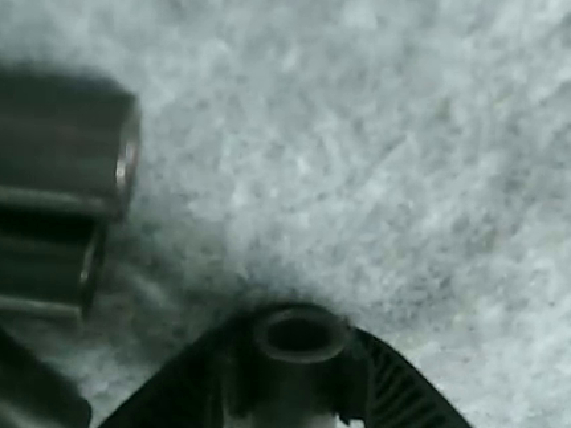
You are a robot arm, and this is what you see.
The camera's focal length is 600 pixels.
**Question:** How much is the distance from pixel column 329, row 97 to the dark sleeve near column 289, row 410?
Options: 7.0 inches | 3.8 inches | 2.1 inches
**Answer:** 2.1 inches

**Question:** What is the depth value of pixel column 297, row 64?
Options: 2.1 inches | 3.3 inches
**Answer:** 3.3 inches

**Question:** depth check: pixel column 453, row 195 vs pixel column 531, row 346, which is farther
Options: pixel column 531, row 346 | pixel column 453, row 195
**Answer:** pixel column 531, row 346

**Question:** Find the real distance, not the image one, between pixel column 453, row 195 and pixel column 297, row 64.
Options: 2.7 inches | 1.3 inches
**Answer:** 1.3 inches

